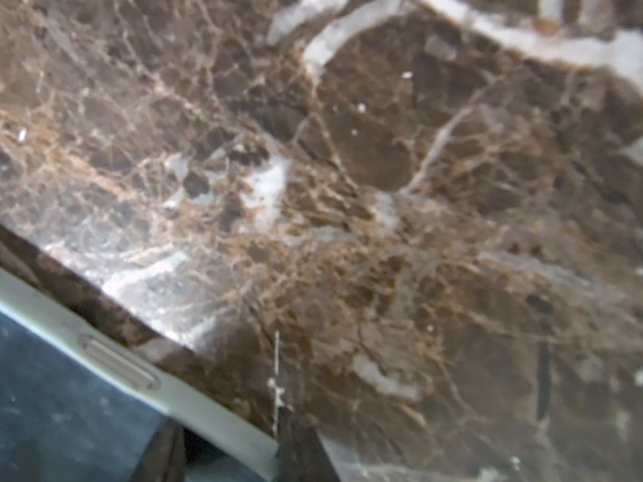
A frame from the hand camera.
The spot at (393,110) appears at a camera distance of 9.0 cm.
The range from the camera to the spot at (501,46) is 8.8 cm.
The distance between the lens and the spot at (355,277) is 9.9 cm.
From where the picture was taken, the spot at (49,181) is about 9.1 cm away.
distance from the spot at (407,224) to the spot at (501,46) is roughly 3.6 cm
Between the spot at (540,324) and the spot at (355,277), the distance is 3.7 cm.
